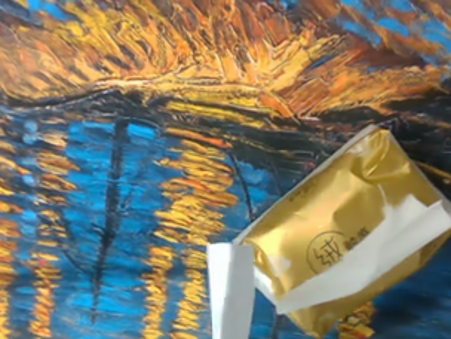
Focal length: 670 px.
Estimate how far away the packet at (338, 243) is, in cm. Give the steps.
True size: about 13.4 cm
Endpoints: (270, 301), (422, 172)
Apparent size = sqrt((422 - 270)^2 + (301 - 172)^2) = 199 px
Distance = focal length * true size / apparent size = 670 * 13.4 / 199 = 45.1 cm
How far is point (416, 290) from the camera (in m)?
0.520
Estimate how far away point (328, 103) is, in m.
0.479
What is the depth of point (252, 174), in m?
0.493
